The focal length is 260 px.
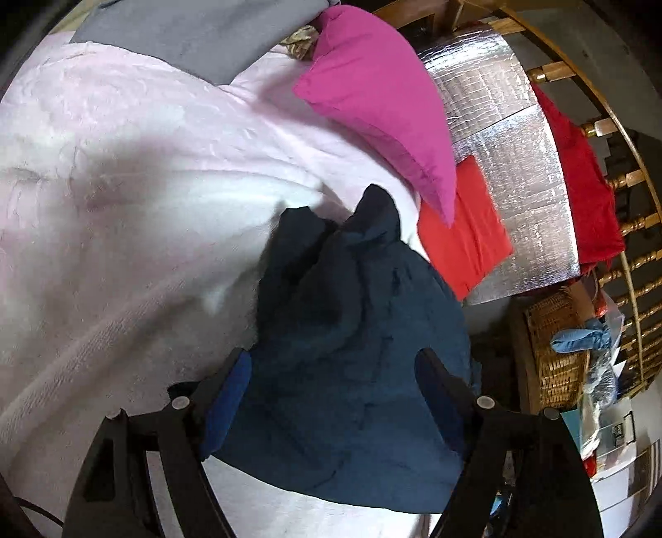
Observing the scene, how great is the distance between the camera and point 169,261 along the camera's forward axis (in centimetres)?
13.7

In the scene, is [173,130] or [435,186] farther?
[435,186]

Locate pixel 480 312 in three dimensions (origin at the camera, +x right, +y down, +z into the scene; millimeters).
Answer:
(697, 132, 1028)

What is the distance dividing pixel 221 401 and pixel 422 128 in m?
0.366

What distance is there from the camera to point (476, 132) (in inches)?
24.75

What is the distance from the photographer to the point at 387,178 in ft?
1.282

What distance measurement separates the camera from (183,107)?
170 mm

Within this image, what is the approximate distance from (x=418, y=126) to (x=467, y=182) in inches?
21.10

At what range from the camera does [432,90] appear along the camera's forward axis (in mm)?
304

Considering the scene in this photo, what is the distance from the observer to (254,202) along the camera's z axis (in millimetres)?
210

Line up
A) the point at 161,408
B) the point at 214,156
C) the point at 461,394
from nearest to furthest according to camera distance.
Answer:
1. the point at 461,394
2. the point at 161,408
3. the point at 214,156

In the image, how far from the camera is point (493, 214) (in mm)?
733

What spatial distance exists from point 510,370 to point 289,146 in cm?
126.5

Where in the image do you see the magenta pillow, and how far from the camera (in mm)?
(381,95), 227 mm

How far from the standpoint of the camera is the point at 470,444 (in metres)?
0.060

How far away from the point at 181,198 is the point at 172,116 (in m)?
0.097

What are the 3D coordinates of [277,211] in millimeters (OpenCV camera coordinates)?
(-51, -68, 229)

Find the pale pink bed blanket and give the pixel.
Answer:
(124, 207)

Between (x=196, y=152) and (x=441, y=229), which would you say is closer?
(x=196, y=152)
